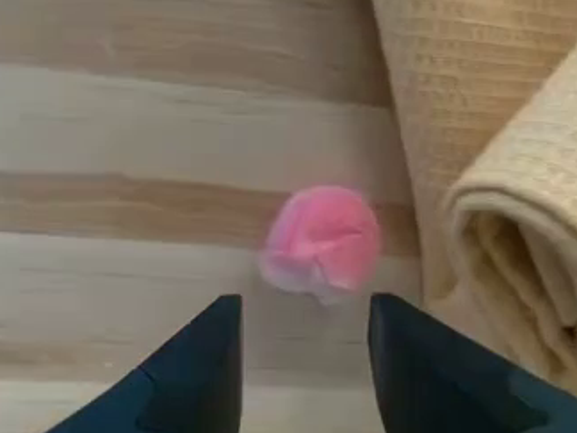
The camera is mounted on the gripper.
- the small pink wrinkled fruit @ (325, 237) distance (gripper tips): 1.6 inches
